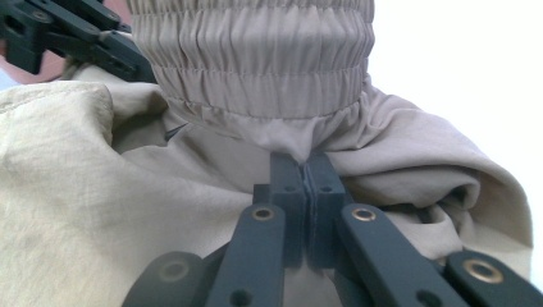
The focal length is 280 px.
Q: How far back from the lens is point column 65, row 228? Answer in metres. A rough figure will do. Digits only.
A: 0.10
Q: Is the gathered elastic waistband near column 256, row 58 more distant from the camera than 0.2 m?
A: no
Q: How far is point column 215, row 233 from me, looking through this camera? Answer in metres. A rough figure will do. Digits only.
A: 0.10
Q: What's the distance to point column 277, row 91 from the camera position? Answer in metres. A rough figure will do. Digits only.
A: 0.09
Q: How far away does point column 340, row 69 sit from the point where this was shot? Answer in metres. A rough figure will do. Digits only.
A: 0.09
